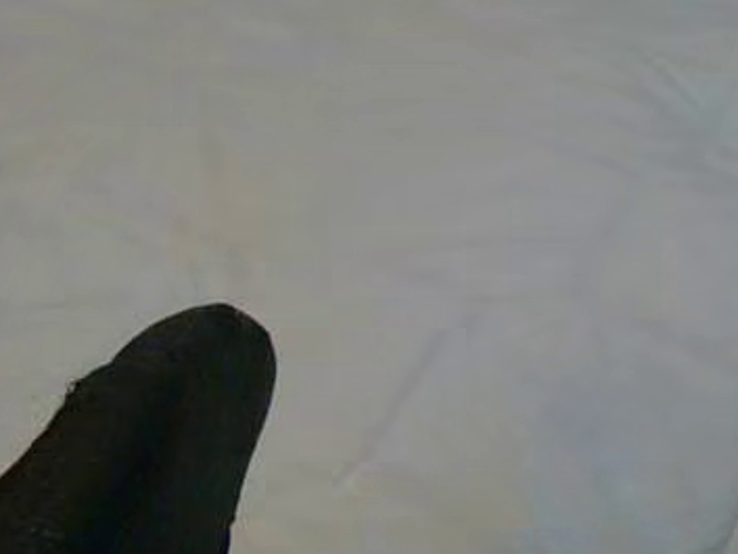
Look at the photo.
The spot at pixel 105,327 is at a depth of 33.5 centimeters.
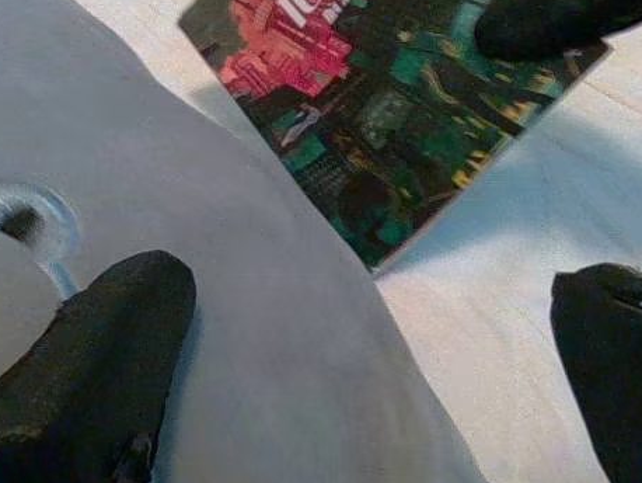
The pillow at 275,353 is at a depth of 12.9 centimeters.
